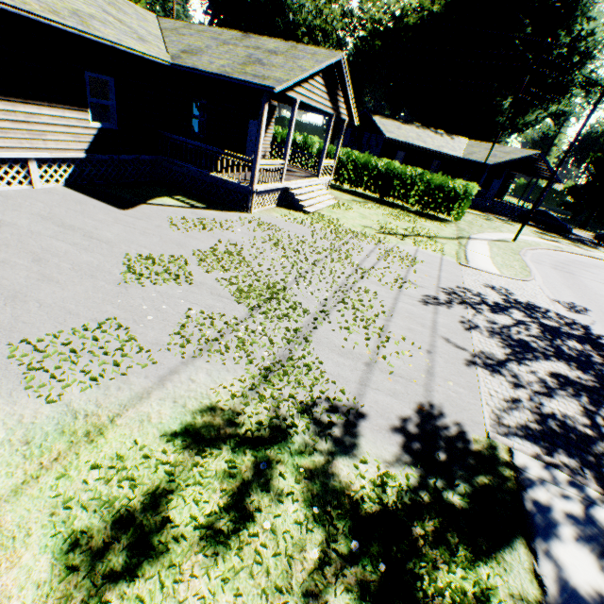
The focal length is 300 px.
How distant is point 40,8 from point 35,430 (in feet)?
34.1

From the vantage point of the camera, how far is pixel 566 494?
4.30 m

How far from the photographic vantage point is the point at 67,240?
742 cm

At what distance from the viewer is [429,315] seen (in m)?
8.38

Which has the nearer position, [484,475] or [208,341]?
[484,475]

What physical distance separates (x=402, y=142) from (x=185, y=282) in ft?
109

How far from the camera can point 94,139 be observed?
1077 cm

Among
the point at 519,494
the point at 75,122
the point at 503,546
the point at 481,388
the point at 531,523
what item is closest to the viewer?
the point at 503,546

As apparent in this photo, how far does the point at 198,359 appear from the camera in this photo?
505cm

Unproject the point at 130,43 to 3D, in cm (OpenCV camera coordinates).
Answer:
(-553, -834, 976)

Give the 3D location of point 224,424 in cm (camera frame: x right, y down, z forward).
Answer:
(-106, 167, 413)

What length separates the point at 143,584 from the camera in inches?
104

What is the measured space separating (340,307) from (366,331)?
3.39 feet

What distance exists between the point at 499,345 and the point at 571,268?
50.2ft

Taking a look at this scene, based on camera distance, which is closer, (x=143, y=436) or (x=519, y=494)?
(x=143, y=436)

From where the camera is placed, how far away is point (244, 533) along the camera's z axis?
3.12 metres

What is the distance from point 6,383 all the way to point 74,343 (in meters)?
0.96

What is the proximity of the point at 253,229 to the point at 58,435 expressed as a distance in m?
8.73

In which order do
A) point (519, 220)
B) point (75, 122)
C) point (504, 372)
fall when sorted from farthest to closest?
point (519, 220) > point (75, 122) > point (504, 372)

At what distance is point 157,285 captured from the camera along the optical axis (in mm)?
6621

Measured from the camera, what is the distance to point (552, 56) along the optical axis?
132 ft

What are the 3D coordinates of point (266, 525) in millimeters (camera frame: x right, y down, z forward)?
(-374, 2360, 3193)

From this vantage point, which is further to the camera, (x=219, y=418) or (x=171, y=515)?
(x=219, y=418)
